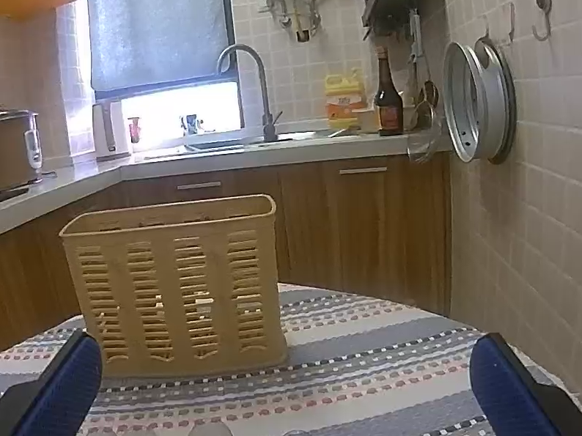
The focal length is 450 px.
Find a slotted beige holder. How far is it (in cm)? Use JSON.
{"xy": [174, 283], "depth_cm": 36.5}
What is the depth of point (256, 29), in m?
1.791
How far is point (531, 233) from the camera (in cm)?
74.3
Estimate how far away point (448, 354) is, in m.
0.389
